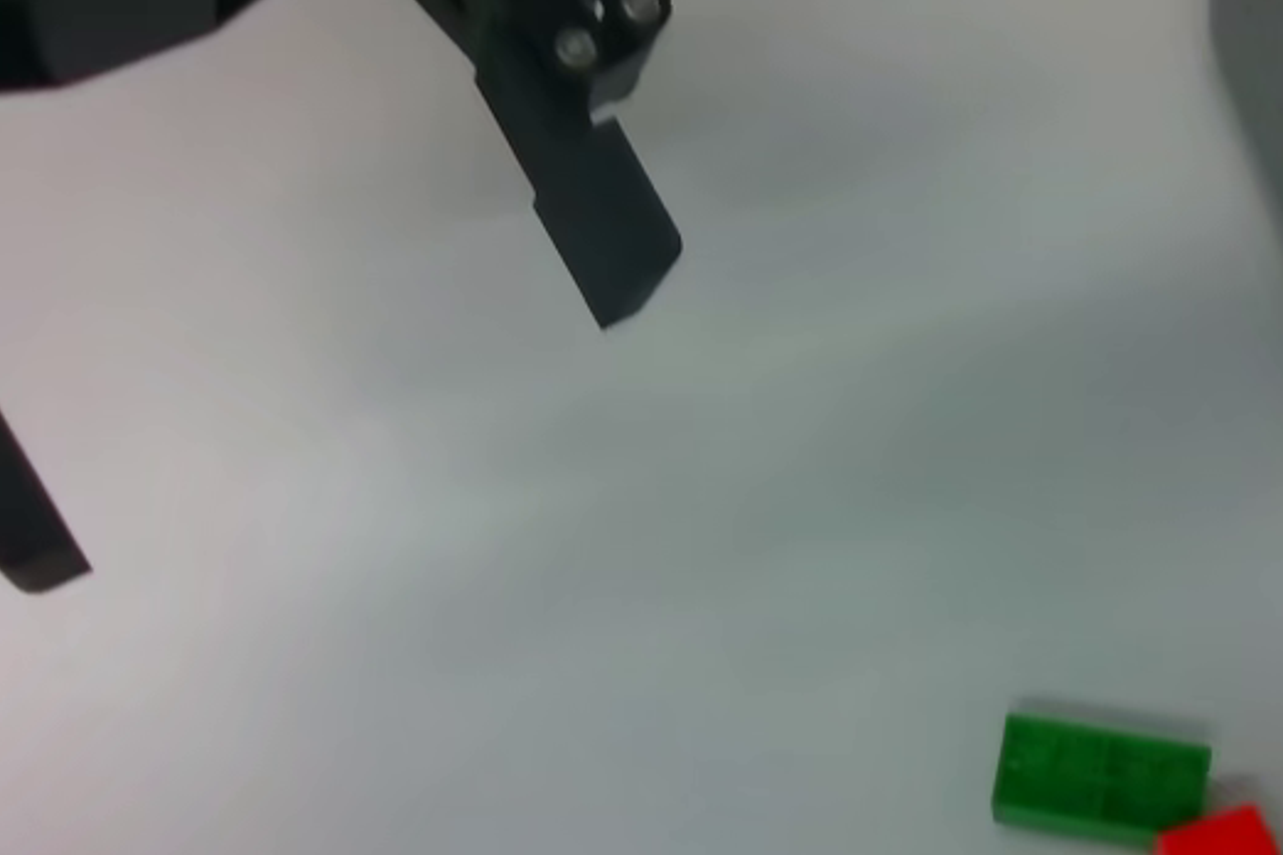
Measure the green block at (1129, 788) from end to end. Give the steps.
Real size: about 3.1 cm
Endpoints: (997, 767), (1204, 800)
Size in pixels = sqrt((1204 - 997)^2 + (800 - 767)^2) = 210 px
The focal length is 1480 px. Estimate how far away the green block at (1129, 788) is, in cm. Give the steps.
Depth = focal length * real size / size in pixels = 1480 * 3.1 / 210 = 21.8 cm
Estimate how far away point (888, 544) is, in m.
0.266
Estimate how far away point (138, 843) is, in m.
0.261
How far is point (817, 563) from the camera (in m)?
0.267
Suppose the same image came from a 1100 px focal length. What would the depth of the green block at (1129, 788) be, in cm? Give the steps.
Depth = focal length * real size / size in pixels = 1100 * 3.1 / 210 = 16.2 cm
